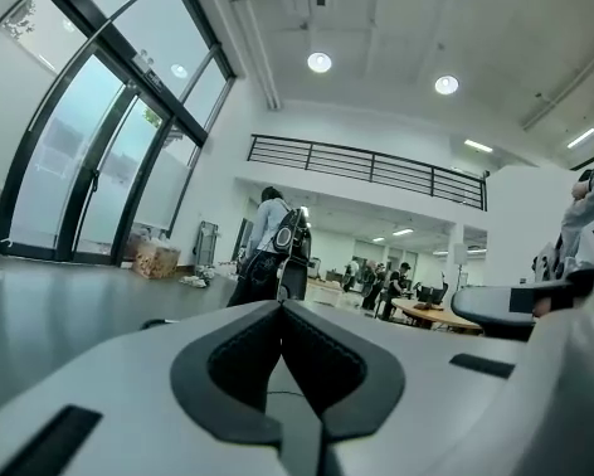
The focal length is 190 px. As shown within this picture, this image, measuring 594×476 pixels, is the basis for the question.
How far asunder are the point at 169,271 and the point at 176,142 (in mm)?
2192

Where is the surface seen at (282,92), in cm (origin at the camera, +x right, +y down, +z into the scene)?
(-36.9, -431.3, 468.2)

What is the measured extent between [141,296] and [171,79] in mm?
3142

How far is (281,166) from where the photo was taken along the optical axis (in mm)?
4466

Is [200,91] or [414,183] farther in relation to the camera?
[414,183]

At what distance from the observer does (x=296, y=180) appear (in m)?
4.416

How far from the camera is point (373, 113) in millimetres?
4545

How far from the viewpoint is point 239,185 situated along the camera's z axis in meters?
4.798

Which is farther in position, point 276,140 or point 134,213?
point 276,140

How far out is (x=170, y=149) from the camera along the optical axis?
253.0 centimetres

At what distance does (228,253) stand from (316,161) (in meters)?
3.485

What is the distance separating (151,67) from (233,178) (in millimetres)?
2999

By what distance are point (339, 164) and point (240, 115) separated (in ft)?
8.695

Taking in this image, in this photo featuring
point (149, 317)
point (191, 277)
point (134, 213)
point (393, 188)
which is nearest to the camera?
point (149, 317)

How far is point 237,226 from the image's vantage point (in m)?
5.372

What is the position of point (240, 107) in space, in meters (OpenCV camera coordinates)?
(-1.255, -2.959, 3.611)

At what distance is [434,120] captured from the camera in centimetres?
440.4

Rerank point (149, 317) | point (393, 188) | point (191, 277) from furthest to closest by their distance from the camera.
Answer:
point (393, 188), point (191, 277), point (149, 317)

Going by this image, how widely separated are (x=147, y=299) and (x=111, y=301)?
44.5 cm

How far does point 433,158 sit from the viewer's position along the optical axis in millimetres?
4282

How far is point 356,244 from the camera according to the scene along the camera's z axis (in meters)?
8.910

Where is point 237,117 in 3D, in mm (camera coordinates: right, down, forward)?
(-1321, -2677, 3610)

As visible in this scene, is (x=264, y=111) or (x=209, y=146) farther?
(x=264, y=111)
